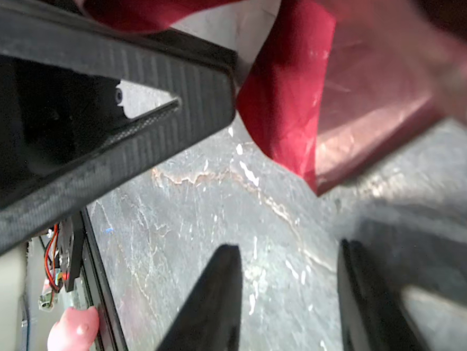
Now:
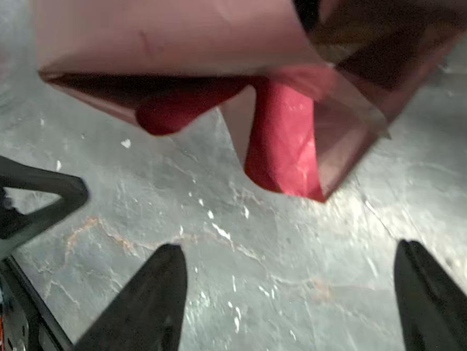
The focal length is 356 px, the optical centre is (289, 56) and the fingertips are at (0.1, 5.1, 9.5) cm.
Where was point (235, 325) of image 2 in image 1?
[250, 308]
